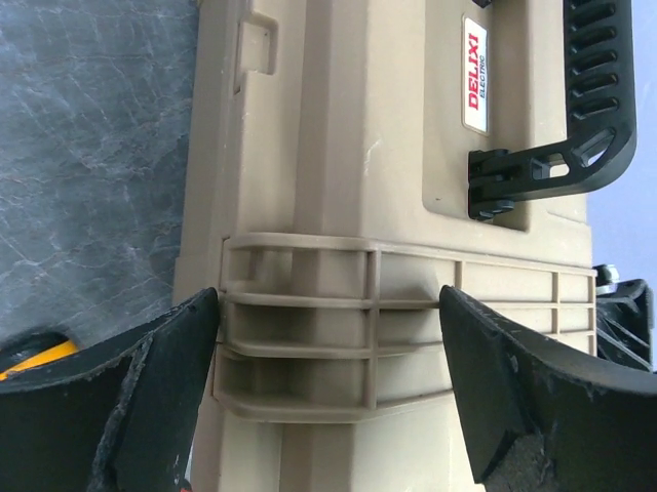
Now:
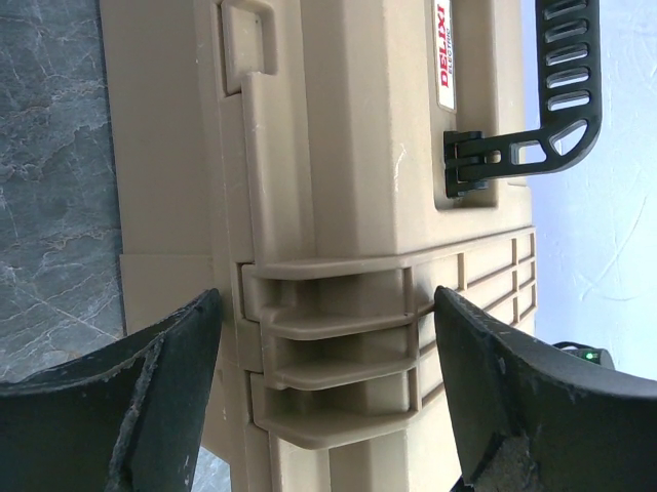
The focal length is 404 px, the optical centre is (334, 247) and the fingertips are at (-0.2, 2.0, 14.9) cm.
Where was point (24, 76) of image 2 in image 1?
[140, 99]
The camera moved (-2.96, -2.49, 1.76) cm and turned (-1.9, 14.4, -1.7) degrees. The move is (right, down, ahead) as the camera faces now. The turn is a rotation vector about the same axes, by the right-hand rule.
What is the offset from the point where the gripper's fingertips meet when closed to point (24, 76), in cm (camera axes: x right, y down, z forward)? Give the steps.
Same point in image 1: (140, 99)
Lens distortion: small
Without the rotation = (140, 99) rotated by (1.9, -14.4, 1.7) degrees = (-4, 47)
Parallax in y = 47 - 76 = -29 px
Pixels from centre = 47 - 247 = -200 px
Depth = (focal length * move down - pixels from centre * move ahead) / parallax = (404 * (-2.49) - (-200) * 1.76) / (-29) = (-1005.96 - (-352)) / (-29) = -653.96 / (-29) = 22.6 cm
Right of the camera ~ -17.6 cm
Down from the camera ~ -9.8 cm
From the fingertips = (right, down, depth) - fingertips = (-17.6, -9.8, 22.6) - (-0.2, 2.0, 14.9) = (-17.4, -11.8, 7.7) cm
Is that point where the fingertips would close? no
